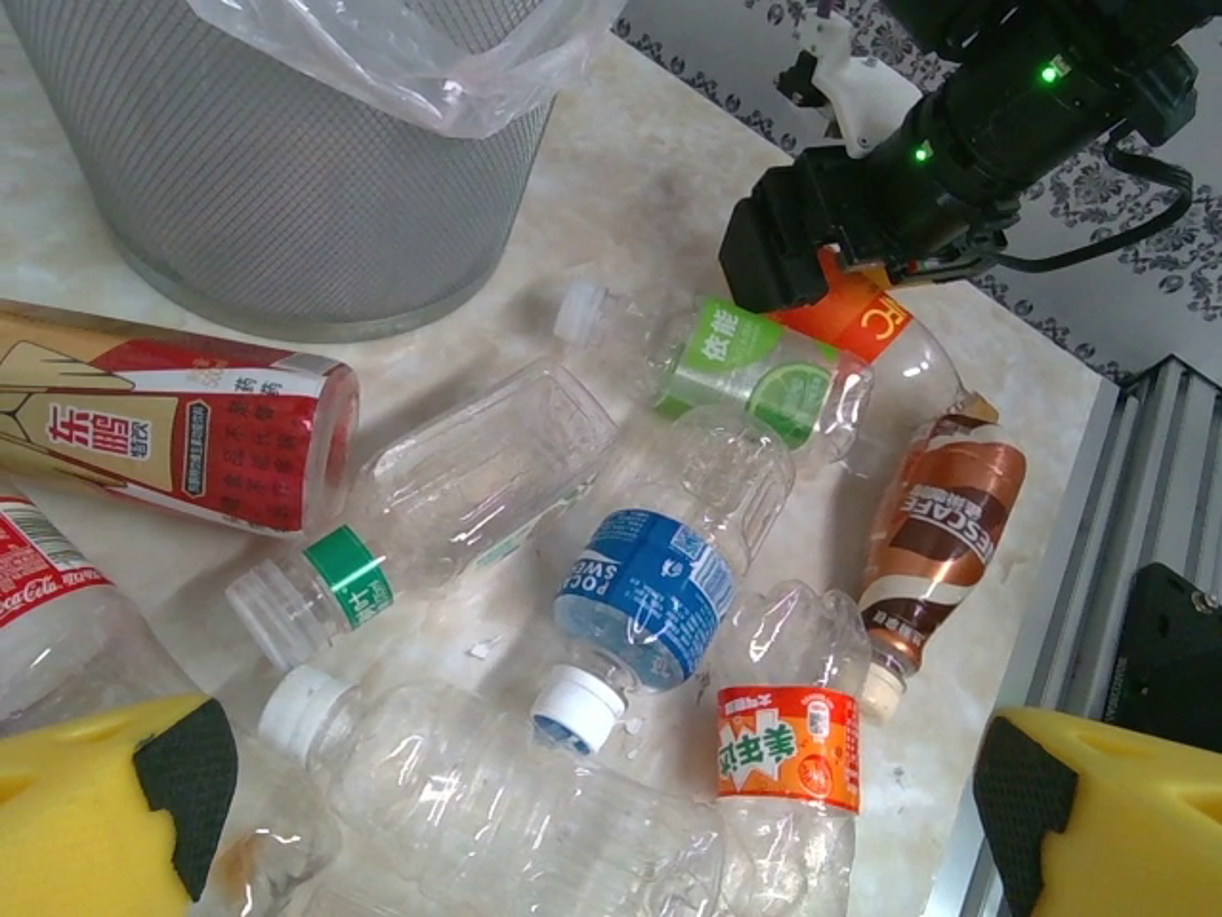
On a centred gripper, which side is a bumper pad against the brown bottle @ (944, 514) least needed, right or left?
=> left
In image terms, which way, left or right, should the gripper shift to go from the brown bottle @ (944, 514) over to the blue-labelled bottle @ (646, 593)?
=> left
